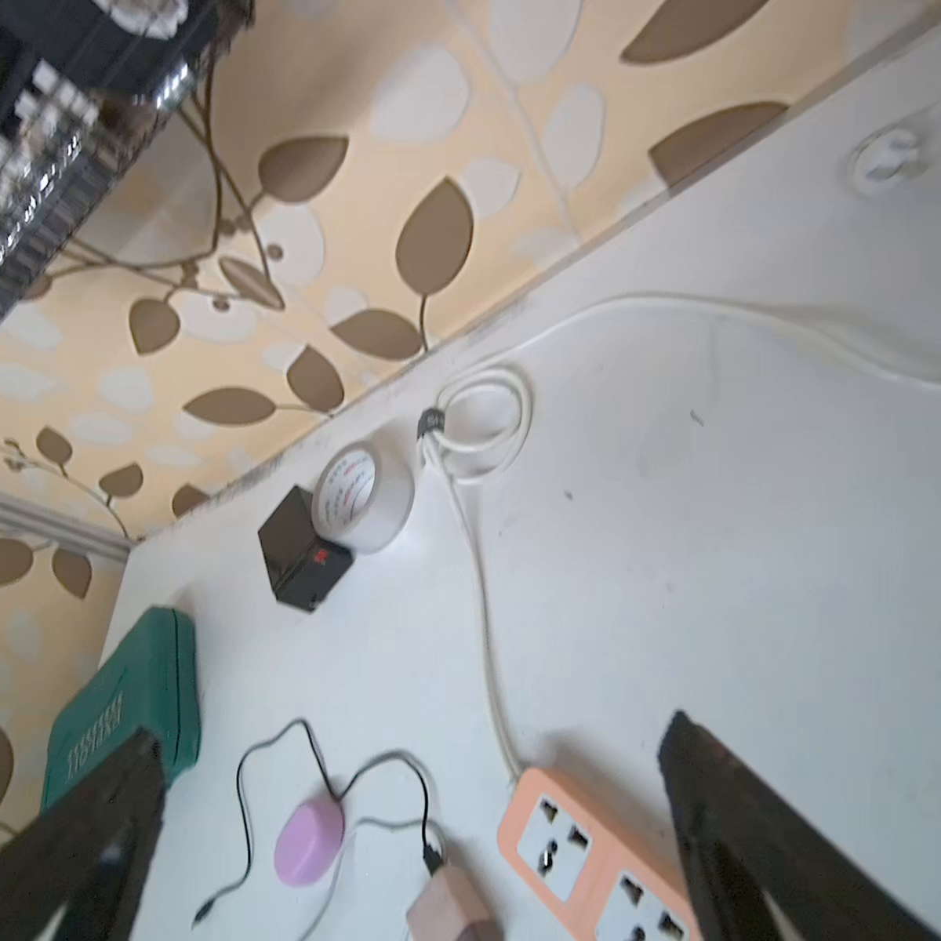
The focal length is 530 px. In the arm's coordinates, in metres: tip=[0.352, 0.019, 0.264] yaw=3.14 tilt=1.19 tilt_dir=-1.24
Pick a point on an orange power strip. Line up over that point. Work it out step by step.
Orange power strip: at (607, 887)
Going straight down, the gripper lands at: (749, 822)
Gap right in the picture ≈ -0.064 m
Gap up in the picture ≈ -0.025 m
Picture right, in the arm's axes = (cos(yaw), sin(yaw)) = (cos(3.14), sin(3.14)) = (-1.000, 0.002)
Picture up, in the arm's axes = (-sin(yaw), cos(yaw)) = (-0.002, -1.000)
Move = gap right × picture right + gap up × picture up = -0.064 × (-1.000, 0.002) + (-0.025) × (-0.002, -1.000) = (0.064, 0.025) m
New position = tip + move = (0.352, 0.019) + (0.064, 0.025) = (0.416, 0.044) m
Distance to move = √(0.064² + 0.025²) = 0.069 m
Lined up to begin with (within 0.02 m)? 0.069 ≥ 0.02, so no
